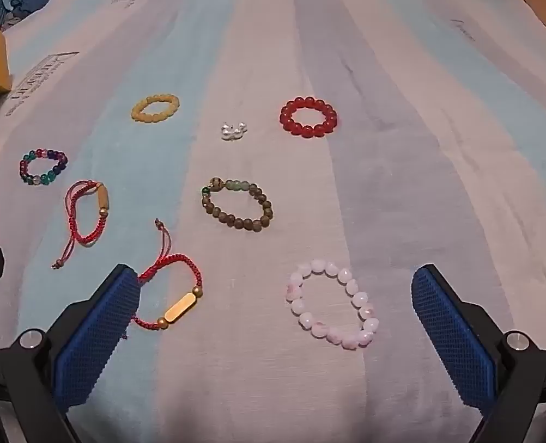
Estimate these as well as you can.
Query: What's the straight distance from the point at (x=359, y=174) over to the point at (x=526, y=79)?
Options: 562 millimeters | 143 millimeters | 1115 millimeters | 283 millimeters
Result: 562 millimeters
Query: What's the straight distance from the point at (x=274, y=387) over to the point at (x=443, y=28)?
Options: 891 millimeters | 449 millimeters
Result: 891 millimeters
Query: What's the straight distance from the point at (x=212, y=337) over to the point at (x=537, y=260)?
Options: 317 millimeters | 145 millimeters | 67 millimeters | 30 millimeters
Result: 317 millimeters
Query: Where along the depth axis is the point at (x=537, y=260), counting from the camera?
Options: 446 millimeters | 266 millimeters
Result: 266 millimeters
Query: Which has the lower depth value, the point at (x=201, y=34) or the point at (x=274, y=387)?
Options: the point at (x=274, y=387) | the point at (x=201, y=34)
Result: the point at (x=274, y=387)
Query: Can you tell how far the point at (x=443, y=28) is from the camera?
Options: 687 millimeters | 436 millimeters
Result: 687 millimeters
